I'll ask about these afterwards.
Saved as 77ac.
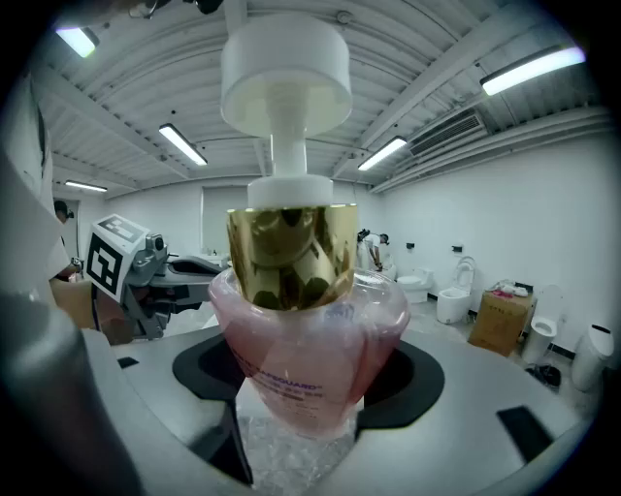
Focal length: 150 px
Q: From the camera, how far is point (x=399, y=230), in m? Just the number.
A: 3.25
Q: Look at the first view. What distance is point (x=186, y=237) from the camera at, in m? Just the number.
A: 2.83
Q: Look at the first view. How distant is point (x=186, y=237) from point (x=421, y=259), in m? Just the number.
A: 5.28
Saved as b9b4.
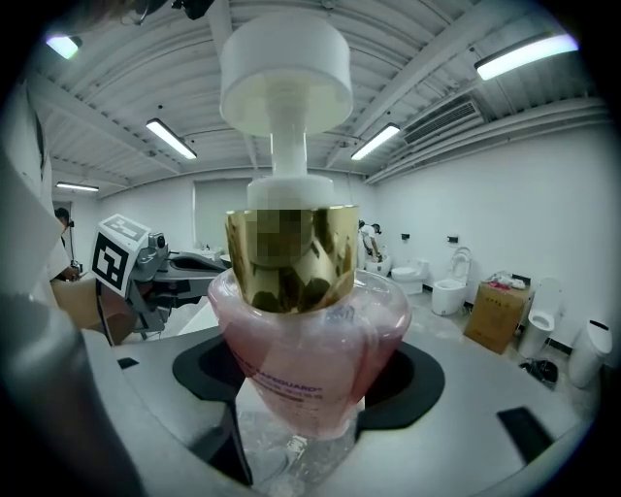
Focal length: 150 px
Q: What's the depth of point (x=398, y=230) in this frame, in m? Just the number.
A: 3.10
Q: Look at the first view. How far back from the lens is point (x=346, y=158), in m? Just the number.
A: 2.42
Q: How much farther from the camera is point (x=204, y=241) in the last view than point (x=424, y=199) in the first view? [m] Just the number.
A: 0.56
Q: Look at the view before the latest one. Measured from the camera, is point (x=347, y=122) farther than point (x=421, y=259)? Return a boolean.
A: false
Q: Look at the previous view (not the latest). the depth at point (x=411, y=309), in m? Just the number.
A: 2.12
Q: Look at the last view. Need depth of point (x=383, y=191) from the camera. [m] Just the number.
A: 3.45
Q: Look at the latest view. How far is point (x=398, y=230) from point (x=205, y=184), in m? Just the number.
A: 4.70
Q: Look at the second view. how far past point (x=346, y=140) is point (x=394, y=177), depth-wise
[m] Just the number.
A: 0.77
